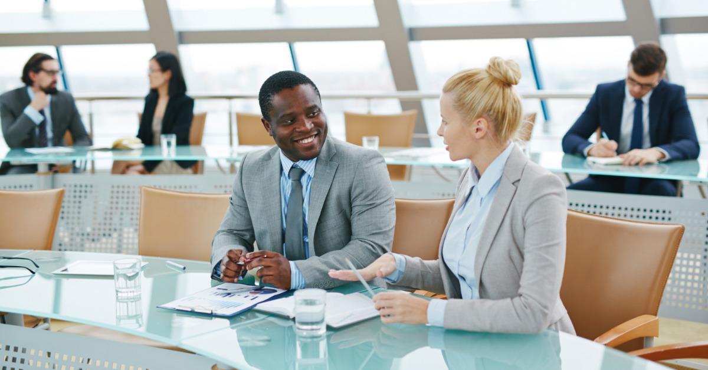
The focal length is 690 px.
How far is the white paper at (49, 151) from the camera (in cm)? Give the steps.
Endpoints: (25, 151), (74, 149)
Physical size ≈ 29.2 cm
Size in the image = √((74 - 25)² + (151 - 149)²) = 49 px
Distance = focal length × physical size / size in the image = 690 × 29.2 / 49 = 411.2 cm
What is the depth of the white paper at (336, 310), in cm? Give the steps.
Endpoints: (254, 310), (377, 310)
Physical size ≈ 28.1 cm
Size in the image = 377 - 254 = 123 px
Distance = focal length × physical size / size in the image = 690 × 28.1 / 123 = 157.6 cm
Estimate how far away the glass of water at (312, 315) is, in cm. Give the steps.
Endpoints: (310, 288), (309, 337)
Physical size ≈ 10.1 cm
Size in the image = √((310 - 309)² + (337 - 288)²) = 49 px
Distance = focal length × physical size / size in the image = 690 × 10.1 / 49 = 142.2 cm
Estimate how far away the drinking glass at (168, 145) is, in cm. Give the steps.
Endpoints: (168, 134), (168, 157)
Physical size ≈ 14.3 cm
Size in the image = 157 - 134 = 23 px
Distance = focal length × physical size / size in the image = 690 × 14.3 / 23 = 429.0 cm
